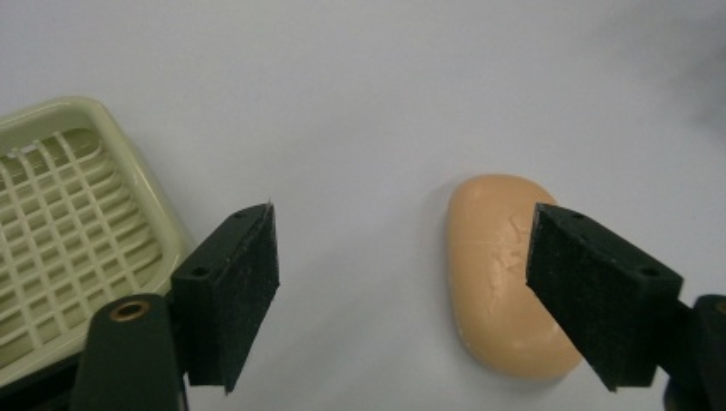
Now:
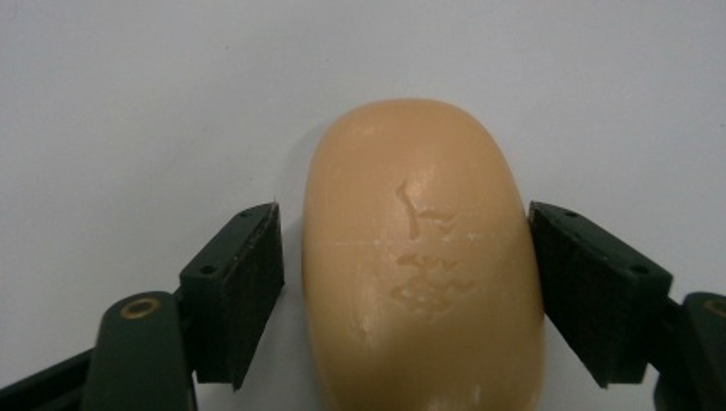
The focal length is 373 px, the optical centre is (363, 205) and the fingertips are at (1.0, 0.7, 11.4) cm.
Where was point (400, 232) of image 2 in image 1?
[511, 239]
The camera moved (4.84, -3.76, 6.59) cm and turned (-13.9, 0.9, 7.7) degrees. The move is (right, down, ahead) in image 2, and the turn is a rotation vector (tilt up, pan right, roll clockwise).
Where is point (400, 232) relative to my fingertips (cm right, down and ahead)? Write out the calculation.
In image 1: (511, 239)
Lens distortion: small
Corrected for the turn = (511, 239) rotated by (13.9, -0.9, -7.7) degrees = (503, 128)
Parallax in y = 128 - 232 = -104 px
Pixels from centre = 128 - 205 = -77 px
Depth = (focal length * move down - pixels from centre * move ahead) / parallax = (373 * (-3.76) - (-77) * 6.59) / (-104) = (-1402.48 - (-507.43)) / (-104) = -895.05 / (-104) = 8.6 cm
Right of the camera = (x - centre x) * depth / focal length = (400 - 363) * 8.6 / 373 = 0.9 cm
Down from the camera = (y - centre y) * depth / focal length = (232 - 205) * 8.6 / 373 = 0.6 cm
From the fingertips = (right, down, depth) - fingertips = (0.9, 0.6, 8.6) - (1.0, 0.7, 11.4) = (-0.1, -0.1, -2.8) cm
If I closed now, would that point be between the fingertips? maybe
